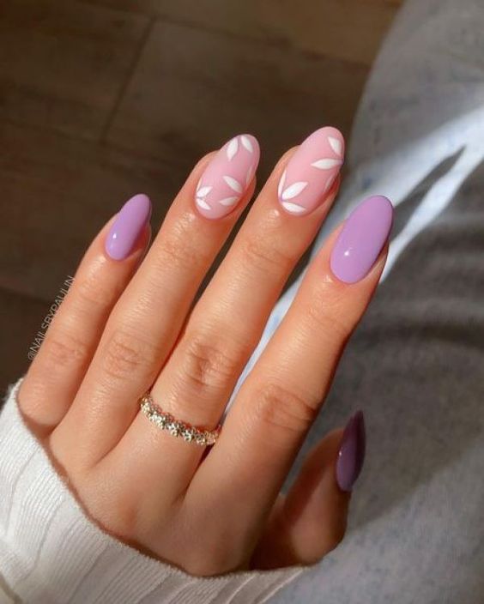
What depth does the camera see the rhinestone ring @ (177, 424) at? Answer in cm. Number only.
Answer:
26.1
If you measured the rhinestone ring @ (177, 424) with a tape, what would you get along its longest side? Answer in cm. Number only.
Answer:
1.9
